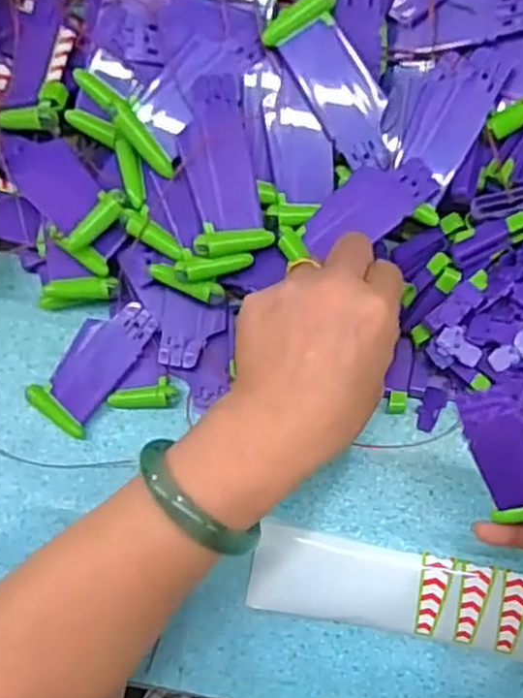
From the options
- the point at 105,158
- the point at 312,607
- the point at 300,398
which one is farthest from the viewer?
the point at 105,158

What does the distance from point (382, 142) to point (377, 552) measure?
23.3cm

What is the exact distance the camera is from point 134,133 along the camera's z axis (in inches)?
16.17

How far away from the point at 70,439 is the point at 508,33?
0.337 m

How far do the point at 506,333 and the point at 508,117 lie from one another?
0.114 metres

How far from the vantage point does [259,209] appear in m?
0.410

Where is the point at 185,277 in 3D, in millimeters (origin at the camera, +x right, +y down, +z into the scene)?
(-40, -35, 408)

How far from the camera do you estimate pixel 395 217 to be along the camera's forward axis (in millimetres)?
393

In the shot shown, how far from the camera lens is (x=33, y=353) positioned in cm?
46.0

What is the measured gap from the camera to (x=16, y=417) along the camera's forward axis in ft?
1.471

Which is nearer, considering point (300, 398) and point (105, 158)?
point (300, 398)

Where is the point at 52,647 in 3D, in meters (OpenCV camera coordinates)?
(-0.100, 0.142, 0.315)

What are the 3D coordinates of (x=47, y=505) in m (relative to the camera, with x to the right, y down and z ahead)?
(-0.132, 0.101, 0.433)

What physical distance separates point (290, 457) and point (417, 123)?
20.6 centimetres

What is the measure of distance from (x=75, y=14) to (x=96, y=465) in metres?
0.266

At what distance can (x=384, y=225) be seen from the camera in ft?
1.293

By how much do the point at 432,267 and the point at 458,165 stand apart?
0.054 metres

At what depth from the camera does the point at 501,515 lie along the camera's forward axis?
312mm

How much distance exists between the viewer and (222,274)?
41.3 cm

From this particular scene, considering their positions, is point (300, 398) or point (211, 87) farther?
point (211, 87)

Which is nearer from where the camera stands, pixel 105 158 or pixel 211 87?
pixel 211 87

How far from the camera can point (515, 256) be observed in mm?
388

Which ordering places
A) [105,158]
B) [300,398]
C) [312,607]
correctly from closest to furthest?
[300,398], [312,607], [105,158]
